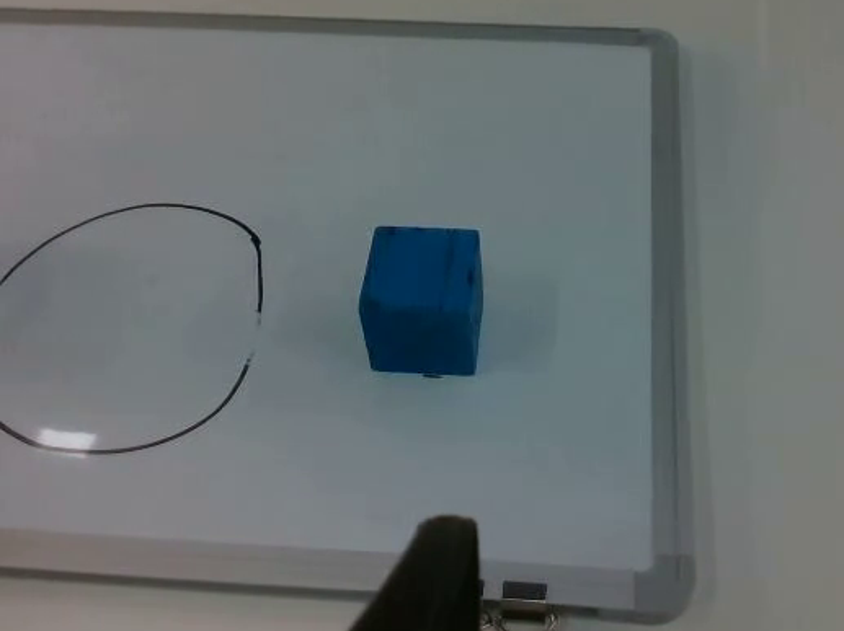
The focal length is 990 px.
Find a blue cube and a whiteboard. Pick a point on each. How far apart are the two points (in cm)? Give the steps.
Blue cube: pixel (422, 282), depth: about 44.1 cm
Whiteboard: pixel (201, 172), depth: about 57.0 cm
Difference across the image: about 15.4 cm
Depth difference = 57.0 - 44.1 = 12.9 cm
Distance = sqrt(difference across the image^2 + depth difference^2) = sqrt(15.4^2 + 12.9^2) = 20.1 cm
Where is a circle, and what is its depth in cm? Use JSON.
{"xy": [133, 313], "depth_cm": 50.3}
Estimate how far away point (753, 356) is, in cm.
48.6
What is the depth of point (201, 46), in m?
0.65
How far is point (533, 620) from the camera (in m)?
0.40
